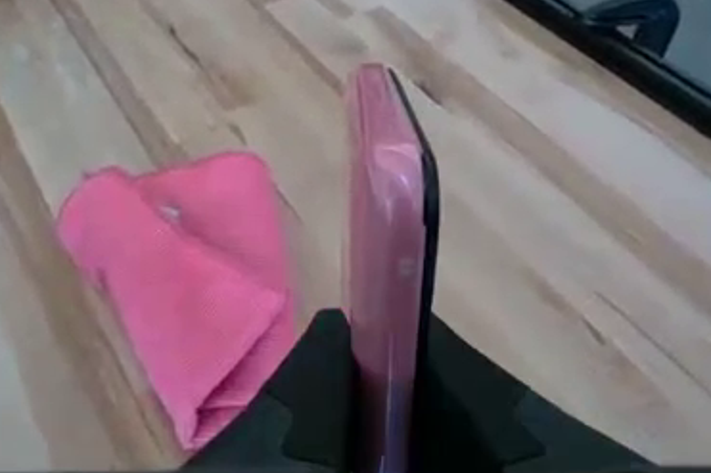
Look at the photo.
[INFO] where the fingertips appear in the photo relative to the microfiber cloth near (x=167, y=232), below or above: below
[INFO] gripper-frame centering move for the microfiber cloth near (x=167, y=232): left 0.088 m, down 0.055 m
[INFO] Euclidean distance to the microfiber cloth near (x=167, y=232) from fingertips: 0.226 m
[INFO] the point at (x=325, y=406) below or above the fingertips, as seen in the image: below
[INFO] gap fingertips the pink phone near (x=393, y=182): 0.047 m
